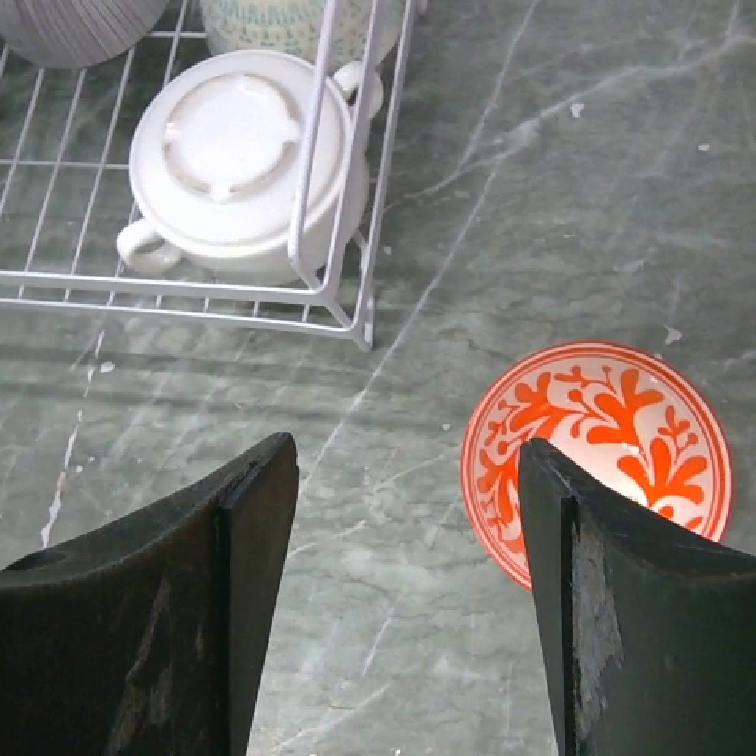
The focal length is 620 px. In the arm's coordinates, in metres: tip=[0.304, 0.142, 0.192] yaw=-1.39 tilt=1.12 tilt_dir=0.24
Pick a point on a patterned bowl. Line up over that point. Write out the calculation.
Patterned bowl: at (613, 408)
Going straight down, the gripper lands at: (456, 477)
Offset right in the image ≈ 0.075 m
Offset up in the image ≈ 0.036 m
Image right, in the arm's axes = (cos(yaw), sin(yaw)) = (cos(-1.39), sin(-1.39)) = (0.180, -0.984)
Image up, in the arm's axes = (-sin(yaw), cos(yaw)) = (0.984, 0.180)
Move = offset right × image right + offset up × image up = 0.075 × (0.180, -0.984) + 0.036 × (0.984, 0.180) = (0.049, -0.067) m
Goal = tip + move = (0.304, 0.142) + (0.049, -0.067) = (0.353, 0.075) m
Distance to move = √(0.049² + (-0.067)²) = 0.083 m
Lined up before the move (within 0.02 m)? 0.083 ≥ 0.02, so no
